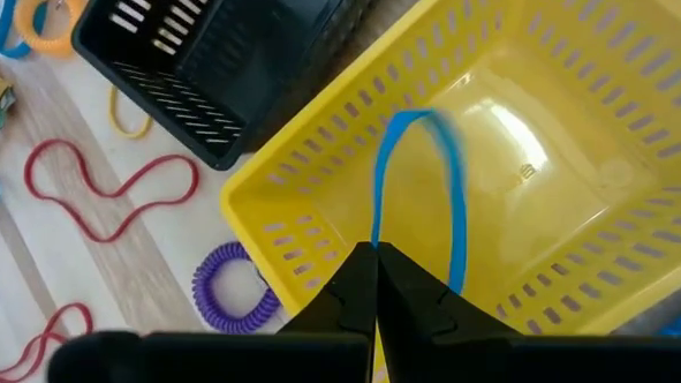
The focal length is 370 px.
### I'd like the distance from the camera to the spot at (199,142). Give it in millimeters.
About 156 millimeters.

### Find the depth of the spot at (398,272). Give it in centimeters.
About 8.3 centimeters.

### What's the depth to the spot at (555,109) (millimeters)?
About 160 millimeters.

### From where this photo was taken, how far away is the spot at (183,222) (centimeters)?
About 21.8 centimeters.

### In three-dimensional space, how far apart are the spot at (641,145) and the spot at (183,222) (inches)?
About 8.8 inches.

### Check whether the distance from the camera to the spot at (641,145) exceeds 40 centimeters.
No.

